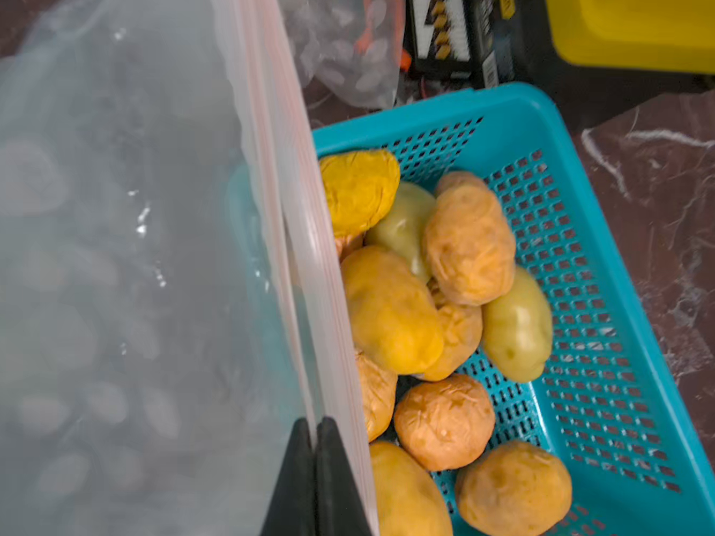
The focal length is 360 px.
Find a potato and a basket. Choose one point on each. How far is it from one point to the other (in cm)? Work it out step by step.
Potato: at (516, 317), depth ~ 28.6 cm
Basket: at (602, 411), depth ~ 29.0 cm
Gap across the image ~ 10.2 cm
Depth gap = 29.0 - 28.6 = 0.4 cm
Distance = sqrt(gap across the image**2 + depth gap**2) = sqrt(10.2**2 + 0.4**2) = 10.2 cm
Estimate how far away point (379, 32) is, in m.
0.373
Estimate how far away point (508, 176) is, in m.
0.322
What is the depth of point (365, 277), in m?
0.253
